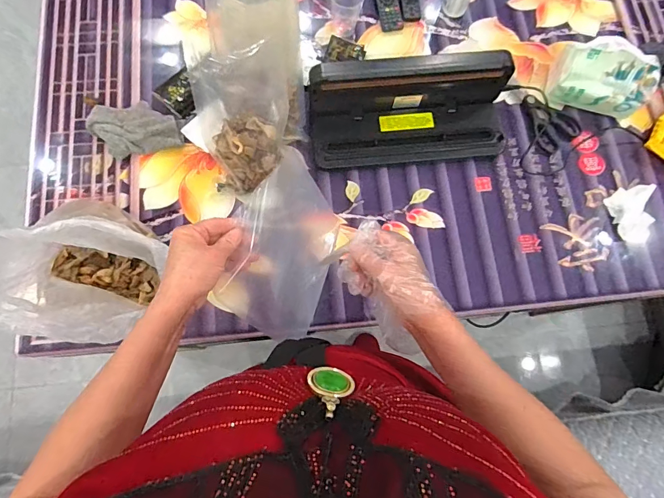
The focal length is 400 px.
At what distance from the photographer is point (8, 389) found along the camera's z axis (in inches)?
48.81

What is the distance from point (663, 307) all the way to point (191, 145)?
1.379m

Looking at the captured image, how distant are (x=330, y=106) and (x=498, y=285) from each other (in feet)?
1.435

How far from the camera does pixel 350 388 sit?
297mm

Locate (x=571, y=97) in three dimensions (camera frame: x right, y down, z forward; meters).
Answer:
(0.436, -0.277, 0.752)

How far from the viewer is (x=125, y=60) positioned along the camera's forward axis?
0.772 meters

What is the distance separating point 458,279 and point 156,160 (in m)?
0.583

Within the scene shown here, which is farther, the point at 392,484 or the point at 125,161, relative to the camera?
the point at 125,161

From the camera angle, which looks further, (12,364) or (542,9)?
(12,364)

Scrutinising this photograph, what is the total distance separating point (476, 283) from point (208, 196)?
19.43 inches

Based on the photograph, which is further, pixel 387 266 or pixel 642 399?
pixel 642 399

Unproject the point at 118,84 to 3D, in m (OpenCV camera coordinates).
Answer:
(-0.416, -0.320, 0.761)

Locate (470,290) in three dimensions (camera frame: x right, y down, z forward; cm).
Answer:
(23.7, 7.1, 69.9)

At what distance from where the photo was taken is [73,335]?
444 mm

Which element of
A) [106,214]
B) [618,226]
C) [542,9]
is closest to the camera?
[106,214]

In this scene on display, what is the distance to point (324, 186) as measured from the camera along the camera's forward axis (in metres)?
0.733

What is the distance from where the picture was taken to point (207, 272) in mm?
414

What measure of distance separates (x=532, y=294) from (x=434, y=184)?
0.253 meters

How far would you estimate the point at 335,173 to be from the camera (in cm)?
73.7

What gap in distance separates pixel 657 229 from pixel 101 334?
883mm

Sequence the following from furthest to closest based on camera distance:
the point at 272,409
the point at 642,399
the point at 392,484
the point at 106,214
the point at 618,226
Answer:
the point at 642,399, the point at 618,226, the point at 106,214, the point at 272,409, the point at 392,484

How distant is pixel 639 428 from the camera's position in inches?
36.85

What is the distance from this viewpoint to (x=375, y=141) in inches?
28.95
